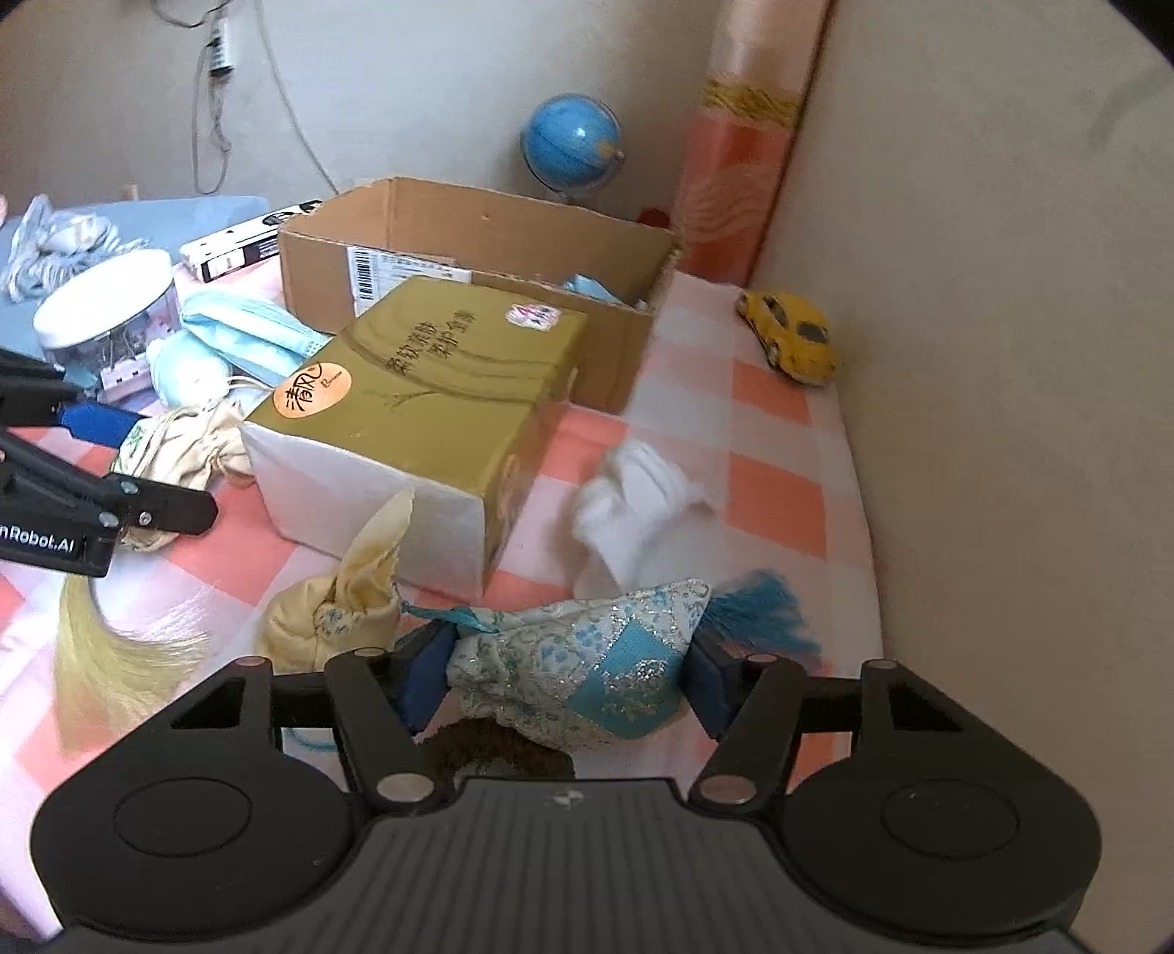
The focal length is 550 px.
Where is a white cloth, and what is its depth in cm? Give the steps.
Position in the image: (637, 492)
Edge pixels: (578, 495), (648, 547)
Apparent size = sqrt((648 - 578)**2 + (547 - 495)**2) = 87 px
Actual size ~ 3.3 cm
Depth = focal length * actual size / apparent size = 550 * 3.3 / 87 = 20.9 cm
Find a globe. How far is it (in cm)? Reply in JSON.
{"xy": [572, 153], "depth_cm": 90.6}
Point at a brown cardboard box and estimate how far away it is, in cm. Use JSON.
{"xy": [515, 243], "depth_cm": 36.3}
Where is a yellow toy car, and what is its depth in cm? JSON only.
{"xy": [789, 326], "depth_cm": 34.9}
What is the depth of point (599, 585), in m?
0.18
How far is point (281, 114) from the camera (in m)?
1.06
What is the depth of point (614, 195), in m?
1.13
